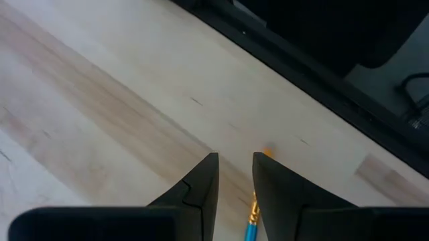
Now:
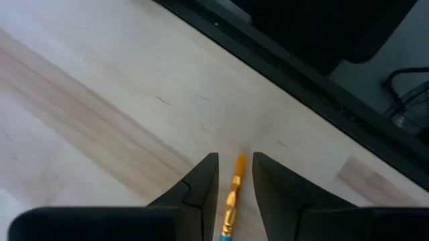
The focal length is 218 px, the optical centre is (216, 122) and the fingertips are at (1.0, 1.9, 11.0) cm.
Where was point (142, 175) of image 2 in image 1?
[177, 167]
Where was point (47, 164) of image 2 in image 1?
[93, 155]
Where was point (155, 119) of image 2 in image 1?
[189, 117]
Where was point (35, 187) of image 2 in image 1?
[85, 176]
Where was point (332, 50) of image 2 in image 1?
[348, 56]
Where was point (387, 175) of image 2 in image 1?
[404, 173]
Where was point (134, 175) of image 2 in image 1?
[169, 168]
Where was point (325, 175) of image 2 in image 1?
[344, 171]
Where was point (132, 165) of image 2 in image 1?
[168, 158]
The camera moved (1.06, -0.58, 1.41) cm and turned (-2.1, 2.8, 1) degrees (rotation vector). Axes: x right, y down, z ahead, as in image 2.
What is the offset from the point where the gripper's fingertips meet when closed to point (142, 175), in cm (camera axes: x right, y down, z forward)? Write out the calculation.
In image 1: (177, 167)
Lens distortion: small
Without the rotation = (177, 167) rotated by (2.1, -2.8, -1) degrees = (167, 160)
Shift in x = 167 - 142 = 25 px
Pixels from centre = 167 - 216 = -49 px
Depth = (focal length * move right - pixels from centre * move ahead) / shift = (218 * 1.06 - (-49) * 1.41) / 25 = (231.08 - (-69.09)) / 25 = 300.17 / 25 = 12.0 cm
Right of the camera = (x - centre x) * depth / focal length = (142 - 216) * 12.0 / 218 = -4.1 cm
Down from the camera = (y - centre y) * depth / focal length = (175 - 122) * 12.0 / 218 = 2.9 cm
From the fingertips = (right, down, depth) - fingertips = (-4.1, 2.9, 12.0) - (1.0, 1.9, 11.0) = (-5.1, 1.0, 1.0) cm
If I closed now, would that point be between the fingertips? no
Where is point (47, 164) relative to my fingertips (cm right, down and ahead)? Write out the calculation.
In image 1: (93, 155)
Lens distortion: small
Without the rotation = (93, 155) rotated by (2.1, -2.8, -1) degrees = (80, 150)
Shift in x = 80 - 47 = 33 px
Pixels from centre = 80 - 216 = -136 px
Depth = (focal length * move right - pixels from centre * move ahead) / shift = (218 * 1.06 - (-136) * 1.41) / 33 = (231.08 - (-191.76)) / 33 = 422.84 / 33 = 12.8 cm
Right of the camera = (x - centre x) * depth / focal length = (47 - 216) * 12.8 / 218 = -9.9 cm
Down from the camera = (y - centre y) * depth / focal length = (164 - 122) * 12.8 / 218 = 2.5 cm
From the fingertips = (right, down, depth) - fingertips = (-9.9, 2.5, 12.8) - (1.0, 1.9, 11.0) = (-10.9, 0.6, 1.8) cm
If I closed now, would that point be between the fingertips? no
